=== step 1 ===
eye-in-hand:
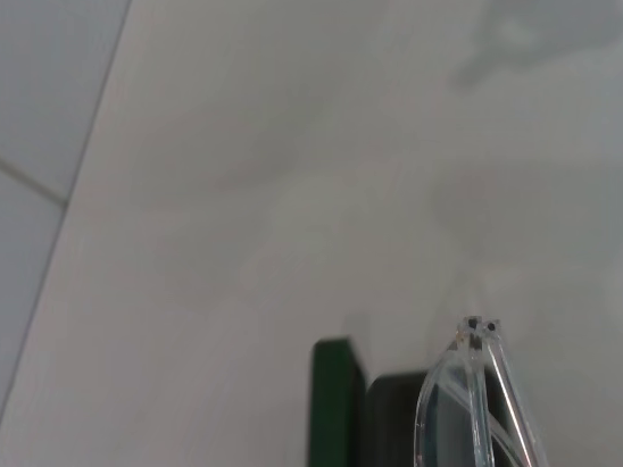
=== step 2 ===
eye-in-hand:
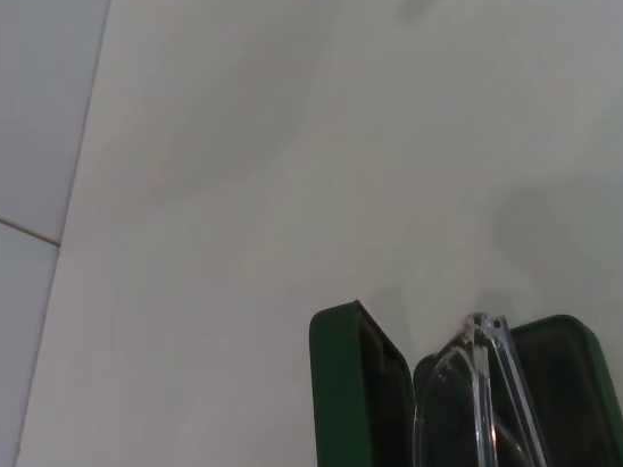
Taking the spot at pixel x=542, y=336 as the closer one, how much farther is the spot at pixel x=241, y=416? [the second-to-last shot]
61 millimetres

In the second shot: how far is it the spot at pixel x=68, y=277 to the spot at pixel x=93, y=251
26 millimetres

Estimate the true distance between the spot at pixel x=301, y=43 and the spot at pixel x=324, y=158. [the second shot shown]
89 millimetres

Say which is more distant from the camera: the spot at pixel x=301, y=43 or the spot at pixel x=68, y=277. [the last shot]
the spot at pixel x=68, y=277

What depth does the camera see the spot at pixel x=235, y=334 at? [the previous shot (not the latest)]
421 millimetres

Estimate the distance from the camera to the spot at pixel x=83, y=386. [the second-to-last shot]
462 millimetres

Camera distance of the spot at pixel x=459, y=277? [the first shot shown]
367 millimetres

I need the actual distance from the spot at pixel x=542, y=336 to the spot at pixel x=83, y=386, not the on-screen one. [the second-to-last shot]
296 millimetres

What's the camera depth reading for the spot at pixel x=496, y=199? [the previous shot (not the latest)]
376 millimetres

